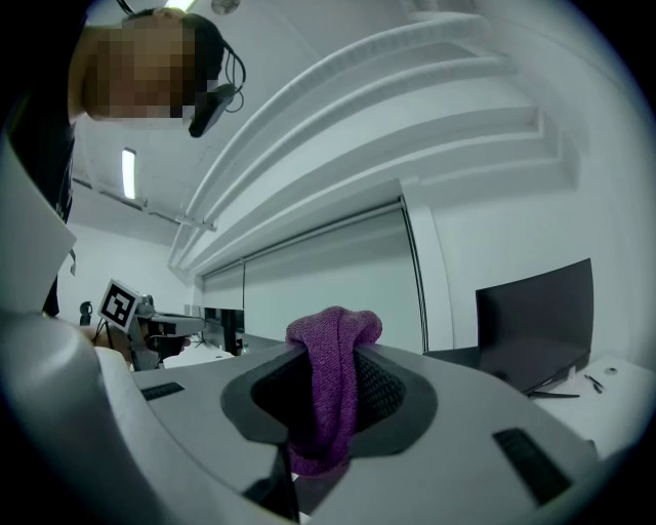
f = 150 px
Please tell me the depth of point x=415, y=308 as seen from the camera.
Answer:
75.4 centimeters
What depth would a depth sensor at the camera report for point x=402, y=311?
Answer:
78.7 centimeters
What's the length of the vector from point x=252, y=335 to point x=402, y=311?
Answer:
101.9 centimeters
